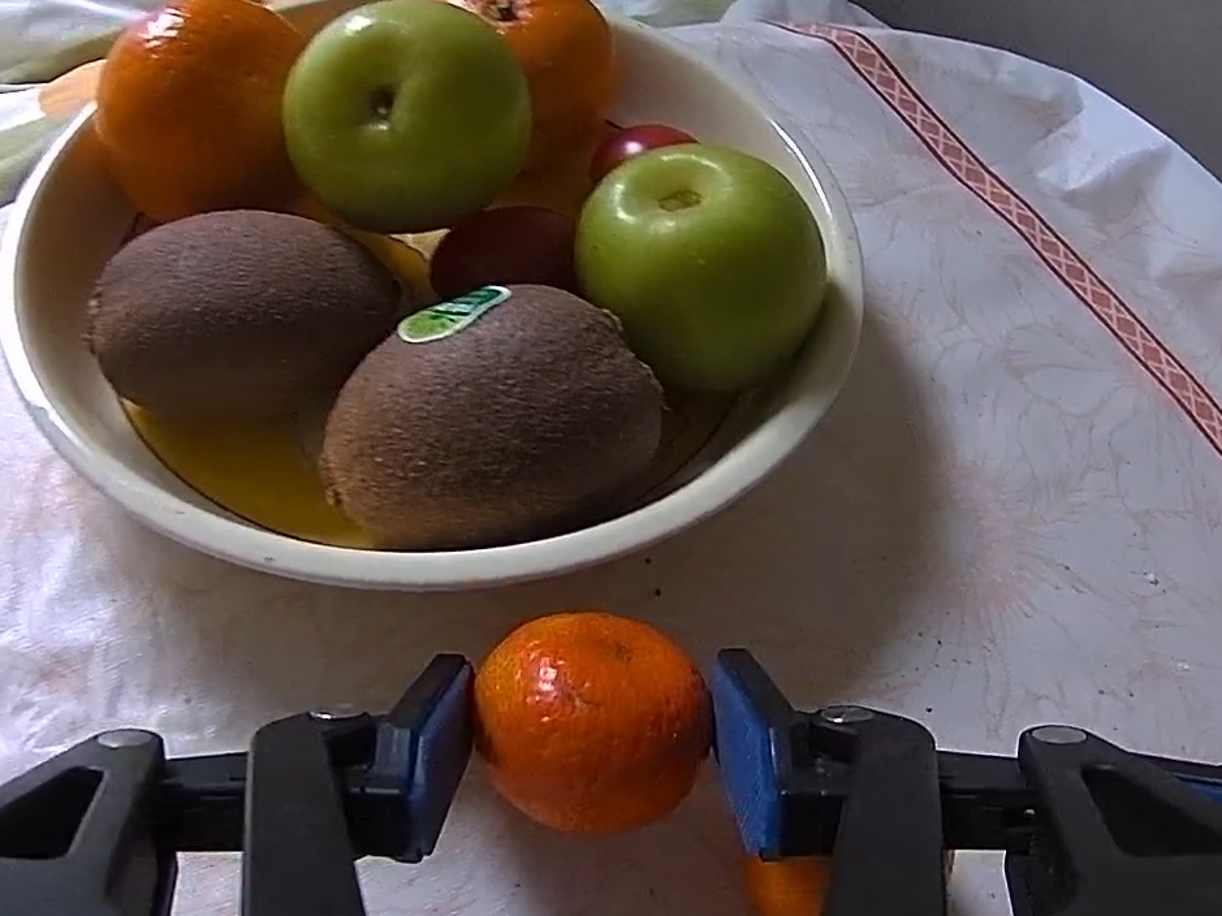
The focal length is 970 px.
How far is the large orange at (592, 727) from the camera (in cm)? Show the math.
Actual size ≈ 3.1 cm
Edges: (592, 612), (592, 832)
Size in the image = 832 - 612 = 220 px
Distance = focal length · actual size / size in the image = 970 · 3.1 / 220 = 13.7 cm
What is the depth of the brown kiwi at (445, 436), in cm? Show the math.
Actual size ≈ 6.3 cm
Edges: (322, 480), (644, 367)
Size in the image = √((644 - 322)² + (480 - 367)²) = 341 px
Distance = focal length · actual size / size in the image = 970 · 6.3 / 341 = 17.9 cm
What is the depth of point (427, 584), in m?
0.158
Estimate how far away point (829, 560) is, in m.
0.211
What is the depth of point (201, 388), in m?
0.181
